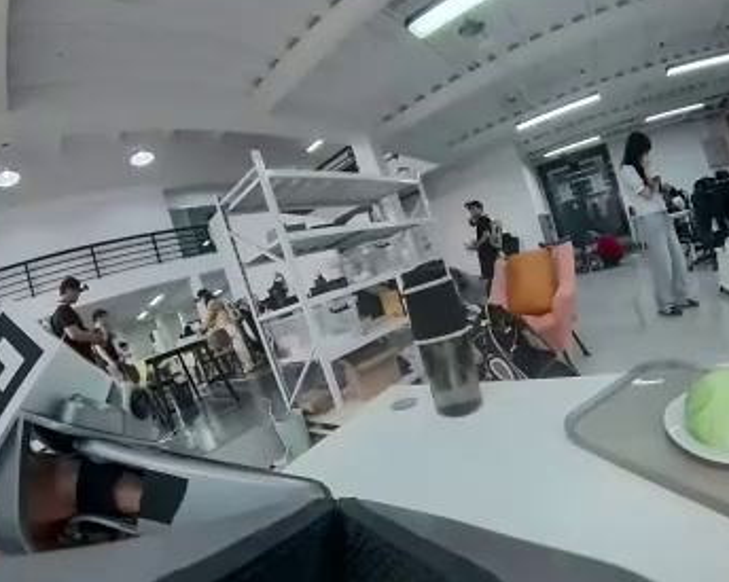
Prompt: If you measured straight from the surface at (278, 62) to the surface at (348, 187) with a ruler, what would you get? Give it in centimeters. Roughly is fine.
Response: 119 centimeters

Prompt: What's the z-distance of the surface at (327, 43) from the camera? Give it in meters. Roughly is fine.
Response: 2.03 meters

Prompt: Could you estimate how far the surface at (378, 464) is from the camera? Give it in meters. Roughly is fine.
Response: 0.42 meters

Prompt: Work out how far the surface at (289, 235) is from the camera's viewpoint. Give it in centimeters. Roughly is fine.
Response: 195 centimeters

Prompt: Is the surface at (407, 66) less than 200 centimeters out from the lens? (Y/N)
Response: N

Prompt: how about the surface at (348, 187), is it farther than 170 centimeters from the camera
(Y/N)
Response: Y

